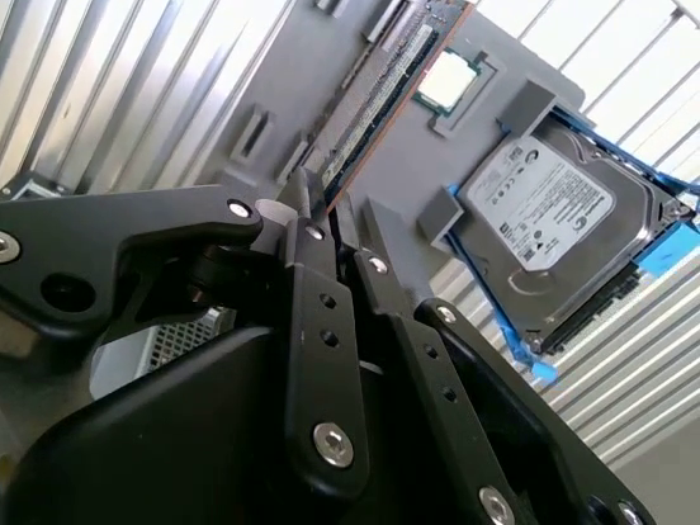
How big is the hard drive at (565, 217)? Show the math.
Actual size ≈ 10.2 cm
Endpoints: (492, 297), (620, 158)
Apparent size = √((620 − 492)² + (297 − 158)²) = 189 px
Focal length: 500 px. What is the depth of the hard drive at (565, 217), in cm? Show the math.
Depth = focal length × actual size ÷ apparent size = 500 × 10.2 ÷ 189 = 27.0 cm
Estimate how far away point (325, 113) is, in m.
0.341
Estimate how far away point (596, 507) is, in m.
0.078
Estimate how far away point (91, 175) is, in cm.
36.7
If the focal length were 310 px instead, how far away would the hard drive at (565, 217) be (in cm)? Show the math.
Depth = focal length × actual size ÷ apparent size = 310 × 10.2 ÷ 189 = 16.7 cm
